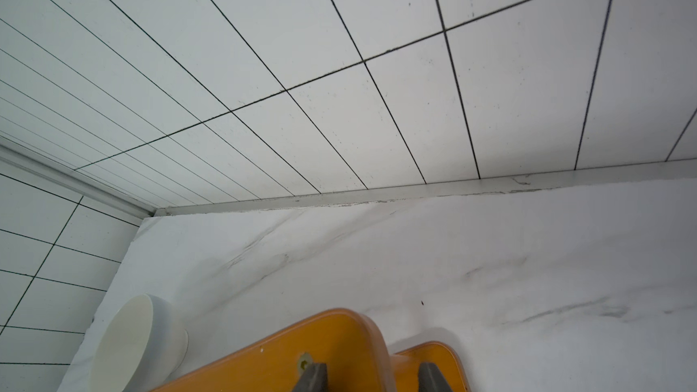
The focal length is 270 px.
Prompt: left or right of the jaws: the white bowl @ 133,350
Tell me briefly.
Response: Relative to the gripper, the white bowl @ 133,350 is on the left.

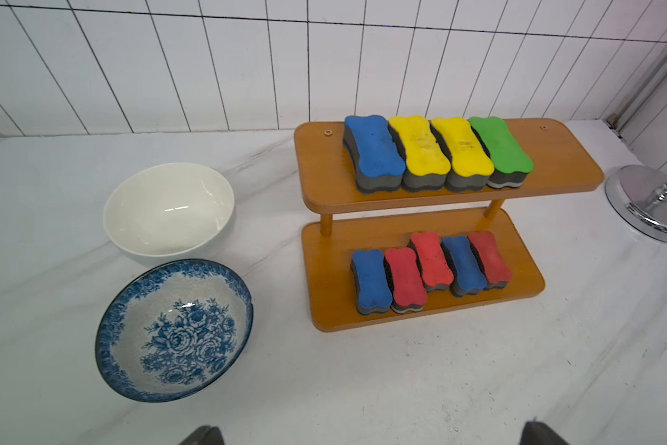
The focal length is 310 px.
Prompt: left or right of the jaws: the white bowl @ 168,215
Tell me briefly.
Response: Relative to the gripper, the white bowl @ 168,215 is on the left.

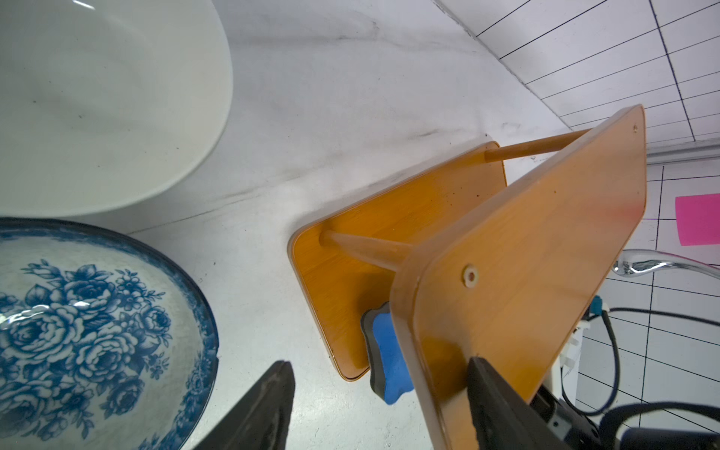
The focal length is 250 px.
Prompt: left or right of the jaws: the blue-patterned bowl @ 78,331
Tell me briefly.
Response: Relative to the gripper, the blue-patterned bowl @ 78,331 is on the left.

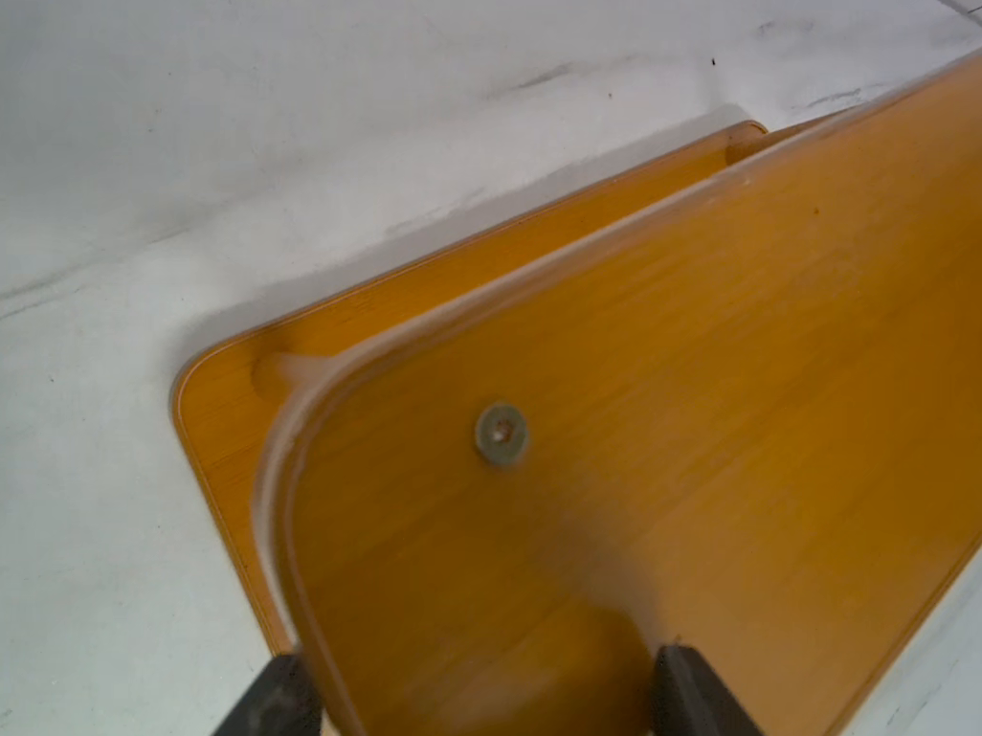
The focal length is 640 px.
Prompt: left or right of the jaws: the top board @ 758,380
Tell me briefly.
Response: Relative to the gripper, the top board @ 758,380 is on the right.

